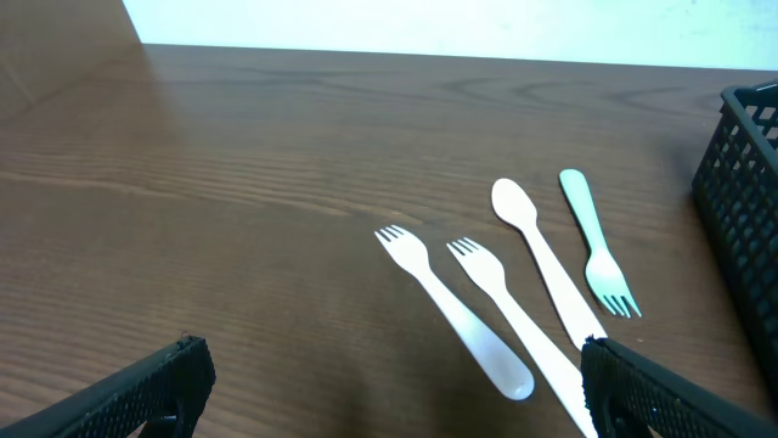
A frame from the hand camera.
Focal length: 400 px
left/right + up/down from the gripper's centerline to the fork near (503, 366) Right by 0.068m / down by 0.110m.
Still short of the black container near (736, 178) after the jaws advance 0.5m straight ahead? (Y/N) N.
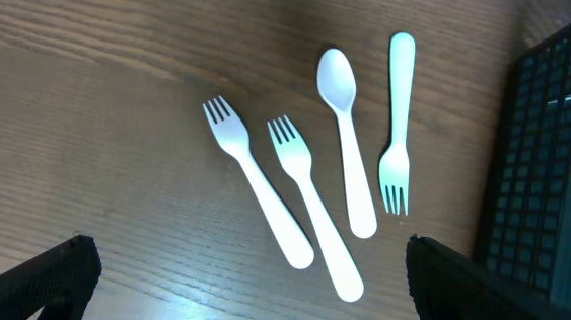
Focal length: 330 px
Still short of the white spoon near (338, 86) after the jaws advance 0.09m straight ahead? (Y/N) Y.
